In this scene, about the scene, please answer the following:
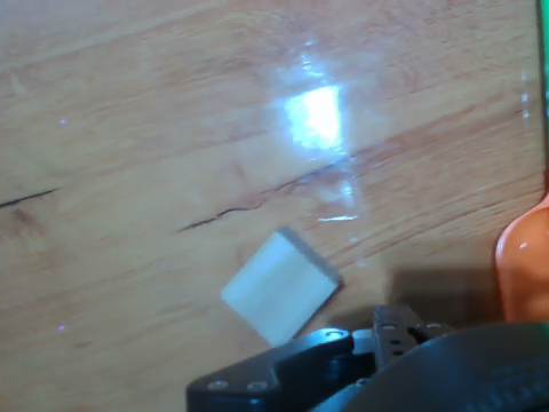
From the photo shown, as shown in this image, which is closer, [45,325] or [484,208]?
[484,208]

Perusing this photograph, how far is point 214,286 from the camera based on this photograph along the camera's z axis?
420 millimetres

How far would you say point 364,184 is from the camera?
401 millimetres

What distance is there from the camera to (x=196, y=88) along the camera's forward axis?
0.416 m

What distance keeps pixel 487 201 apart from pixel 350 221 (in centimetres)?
10.6

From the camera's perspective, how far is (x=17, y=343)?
444 mm

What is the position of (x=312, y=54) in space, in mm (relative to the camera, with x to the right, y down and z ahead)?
(30, -118, 402)

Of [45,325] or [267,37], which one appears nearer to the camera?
[267,37]

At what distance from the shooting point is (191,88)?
417mm

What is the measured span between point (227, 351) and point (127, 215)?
136mm

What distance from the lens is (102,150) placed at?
16.87 inches

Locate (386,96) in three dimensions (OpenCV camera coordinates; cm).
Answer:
(8.6, -8.5, 39.6)

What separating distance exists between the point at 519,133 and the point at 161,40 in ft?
0.943

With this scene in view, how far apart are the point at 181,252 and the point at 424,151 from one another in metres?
0.209

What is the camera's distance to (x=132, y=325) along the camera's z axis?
16.94 inches

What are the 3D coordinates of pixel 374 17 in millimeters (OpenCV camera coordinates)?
(77, -144, 395)

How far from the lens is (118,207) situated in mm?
428

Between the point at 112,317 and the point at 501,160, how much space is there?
1.092 ft

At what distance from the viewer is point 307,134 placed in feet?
1.331

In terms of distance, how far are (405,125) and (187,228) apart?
0.191 m
